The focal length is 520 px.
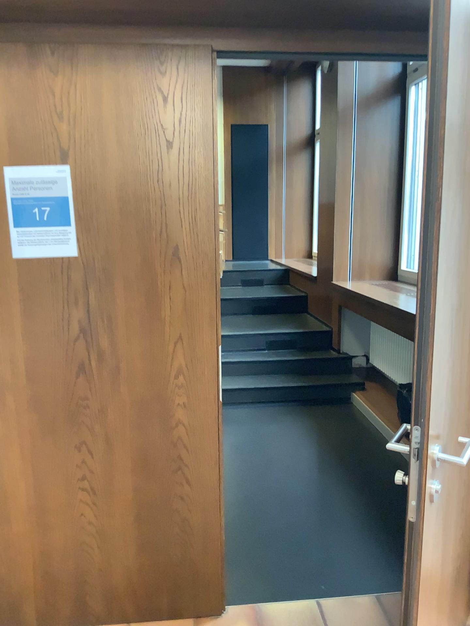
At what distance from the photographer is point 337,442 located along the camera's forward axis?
3664 mm

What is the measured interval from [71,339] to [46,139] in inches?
26.7

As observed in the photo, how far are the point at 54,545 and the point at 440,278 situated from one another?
5.53ft

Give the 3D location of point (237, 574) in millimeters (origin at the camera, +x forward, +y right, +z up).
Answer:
(2277, 15, -1173)

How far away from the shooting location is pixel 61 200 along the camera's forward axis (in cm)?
175

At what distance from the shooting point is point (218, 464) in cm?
196

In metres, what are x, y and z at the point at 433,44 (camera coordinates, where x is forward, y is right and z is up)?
(1.02, 0.39, 0.51)

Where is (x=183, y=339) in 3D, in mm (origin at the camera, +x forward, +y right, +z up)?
(1869, -181, -121)

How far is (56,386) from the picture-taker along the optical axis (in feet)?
6.06

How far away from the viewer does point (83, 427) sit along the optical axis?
188cm

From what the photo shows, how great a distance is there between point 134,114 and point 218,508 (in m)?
1.46

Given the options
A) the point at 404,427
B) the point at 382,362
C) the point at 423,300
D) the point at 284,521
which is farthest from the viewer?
the point at 382,362

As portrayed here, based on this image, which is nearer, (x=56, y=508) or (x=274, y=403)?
(x=56, y=508)

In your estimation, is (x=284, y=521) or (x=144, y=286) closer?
(x=144, y=286)

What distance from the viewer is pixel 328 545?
2.49 metres

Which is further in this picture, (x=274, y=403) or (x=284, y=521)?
(x=274, y=403)

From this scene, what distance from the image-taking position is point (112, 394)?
1.88 m

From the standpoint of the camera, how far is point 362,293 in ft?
13.7

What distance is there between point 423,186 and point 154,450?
134 centimetres

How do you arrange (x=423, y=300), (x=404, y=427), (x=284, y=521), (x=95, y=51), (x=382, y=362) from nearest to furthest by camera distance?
(x=423, y=300), (x=404, y=427), (x=95, y=51), (x=284, y=521), (x=382, y=362)

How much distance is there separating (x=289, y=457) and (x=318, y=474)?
0.95 feet

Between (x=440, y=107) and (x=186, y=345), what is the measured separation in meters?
1.15

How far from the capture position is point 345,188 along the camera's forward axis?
195 inches
